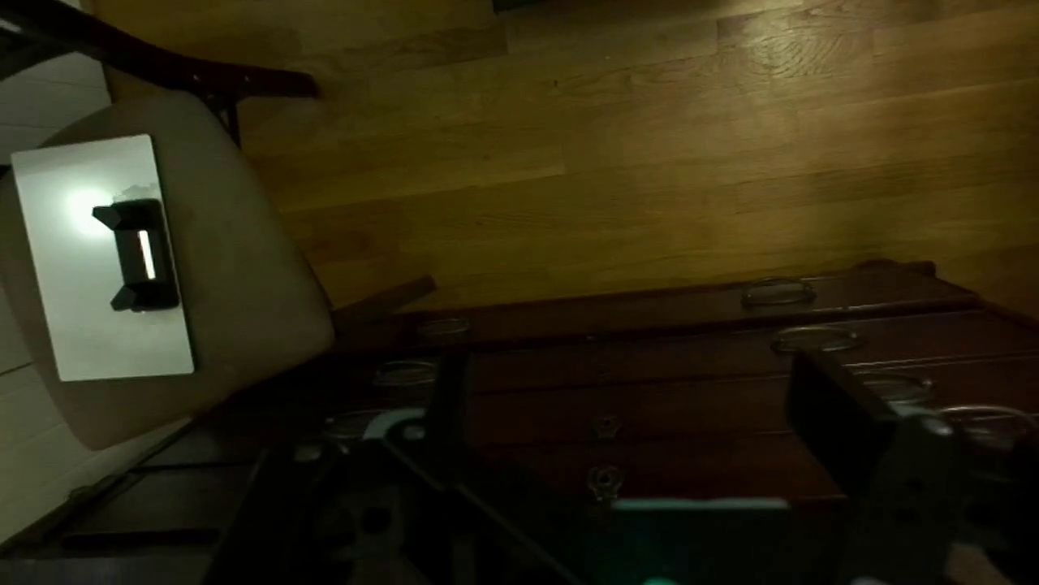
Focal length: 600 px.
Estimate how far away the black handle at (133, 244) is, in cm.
74.2
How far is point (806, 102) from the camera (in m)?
1.05
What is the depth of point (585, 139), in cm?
111.9
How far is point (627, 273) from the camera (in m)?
1.16
